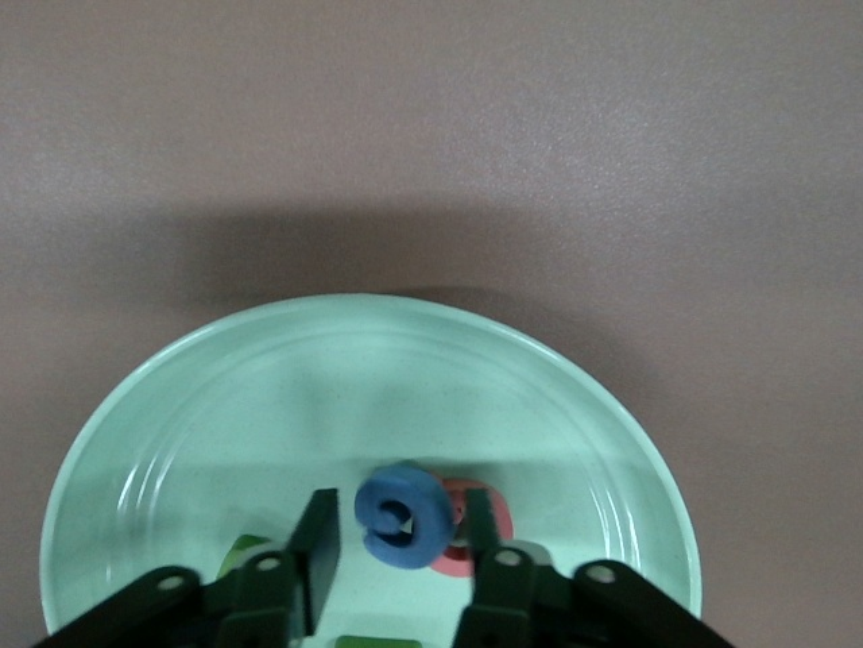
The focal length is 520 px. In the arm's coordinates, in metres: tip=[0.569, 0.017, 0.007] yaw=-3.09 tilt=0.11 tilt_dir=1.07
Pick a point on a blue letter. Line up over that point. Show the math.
Blue letter: at (401, 516)
Spot straight below the gripper: (400, 516)
Gap right in the picture ≈ 0.001 m
Gap up in the picture ≈ 0.006 m
Picture right, in the arm's axes = (cos(yaw), sin(yaw)) = (cos(-3.09), sin(-3.09)) = (-0.999, -0.052)
Picture up, in the arm's axes = (-sin(yaw), cos(yaw)) = (0.052, -0.999)
Move = gap right × picture right + gap up × picture up = 0.001 × (-0.999, -0.052) + 0.006 × (0.052, -0.999) = (-0.001, -0.006) m
New position = tip + move = (0.569, 0.017) + (-0.001, -0.006) = (0.568, 0.011) m
Distance to move = √((-0.001)² + (-0.006)²) = 0.006 m
Lined up already (within 0.02 m)? 0.006 < 0.02, so yes
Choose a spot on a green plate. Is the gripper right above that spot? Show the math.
Green plate: at (202, 390)
Spot straight below the gripper: (400, 516)
Gap right in the picture ≈ -0.060 m
Gap up in the picture ≈ 0.041 m
Picture right, in the arm's axes = (cos(yaw), sin(yaw)) = (cos(-3.09), sin(-3.09)) = (-0.999, -0.052)
Picture up, in the arm's axes = (-sin(yaw), cos(yaw)) = (0.052, -0.999)
Move = gap right × picture right + gap up × picture up = -0.060 × (-0.999, -0.052) + 0.041 × (0.052, -0.999) = (0.062, -0.038) m
New position = tip + move = (0.569, 0.017) + (0.062, -0.038) = (0.631, -0.021) m
Distance to move = √(0.062² + (-0.038)²) = 0.073 m
Lined up (within 0.02 m)? 0.073 ≥ 0.02, so no
